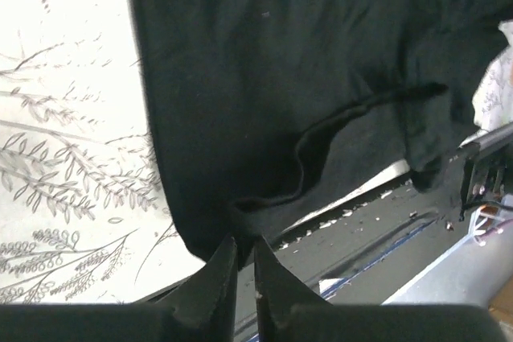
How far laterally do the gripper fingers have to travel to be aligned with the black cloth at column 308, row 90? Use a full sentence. The left/right gap between the gripper fingers and the black cloth at column 308, row 90 measures 0.034 m right.
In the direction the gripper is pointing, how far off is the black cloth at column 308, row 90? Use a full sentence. To be level with the black cloth at column 308, row 90, the gripper must still advance 0.088 m.
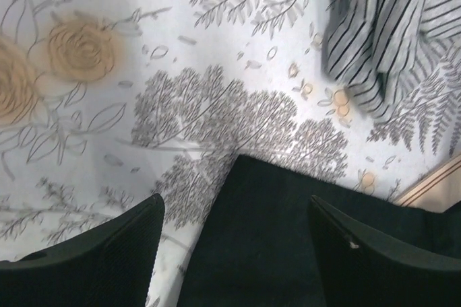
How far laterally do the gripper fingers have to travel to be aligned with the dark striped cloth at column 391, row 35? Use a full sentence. The left/right gap between the gripper fingers and the dark striped cloth at column 391, row 35 measures 0.076 m right.
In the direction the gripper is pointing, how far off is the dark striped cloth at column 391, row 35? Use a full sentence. To be level with the dark striped cloth at column 391, row 35, the gripper must still advance 0.058 m.
